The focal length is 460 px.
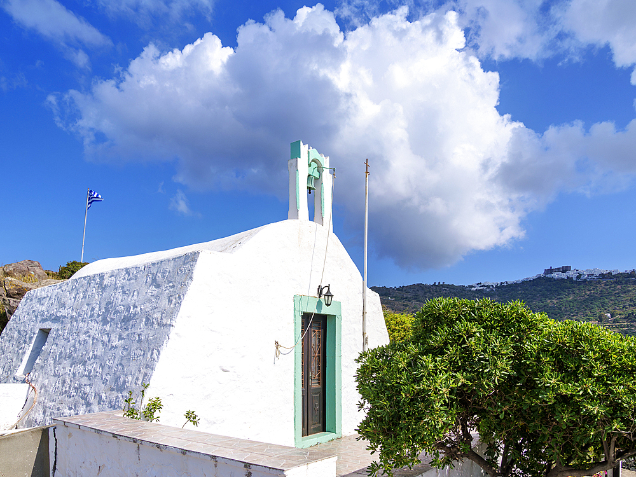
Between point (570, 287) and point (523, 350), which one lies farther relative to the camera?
point (570, 287)

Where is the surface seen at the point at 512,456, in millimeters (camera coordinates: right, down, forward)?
(1756, 1968, 4160)

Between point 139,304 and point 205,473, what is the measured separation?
3.66 metres

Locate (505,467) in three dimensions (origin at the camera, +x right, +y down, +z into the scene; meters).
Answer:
(1.73, 2.12, 4.28)

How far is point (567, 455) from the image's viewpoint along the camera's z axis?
394 centimetres

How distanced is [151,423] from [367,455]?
395 cm

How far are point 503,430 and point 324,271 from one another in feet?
14.7

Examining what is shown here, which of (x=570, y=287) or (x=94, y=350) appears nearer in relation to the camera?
(x=94, y=350)

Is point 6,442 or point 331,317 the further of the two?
point 331,317

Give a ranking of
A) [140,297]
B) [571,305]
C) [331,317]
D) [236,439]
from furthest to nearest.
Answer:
[571,305] → [331,317] → [140,297] → [236,439]

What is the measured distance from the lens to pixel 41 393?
7.26m

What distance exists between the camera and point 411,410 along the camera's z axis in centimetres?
359

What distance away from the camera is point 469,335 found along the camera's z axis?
383cm

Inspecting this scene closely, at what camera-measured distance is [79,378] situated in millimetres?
6531

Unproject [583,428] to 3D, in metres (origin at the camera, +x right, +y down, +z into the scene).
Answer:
(1.97, 1.41, 3.43)

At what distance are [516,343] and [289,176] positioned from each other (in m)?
5.23

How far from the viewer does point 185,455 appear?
10.8 feet

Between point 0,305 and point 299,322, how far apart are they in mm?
9461

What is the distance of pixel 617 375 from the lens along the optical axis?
11.4 ft

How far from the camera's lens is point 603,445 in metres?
3.68

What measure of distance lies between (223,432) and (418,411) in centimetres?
324

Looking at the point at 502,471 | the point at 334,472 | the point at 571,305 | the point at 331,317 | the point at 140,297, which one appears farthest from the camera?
the point at 571,305

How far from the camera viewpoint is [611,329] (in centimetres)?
400
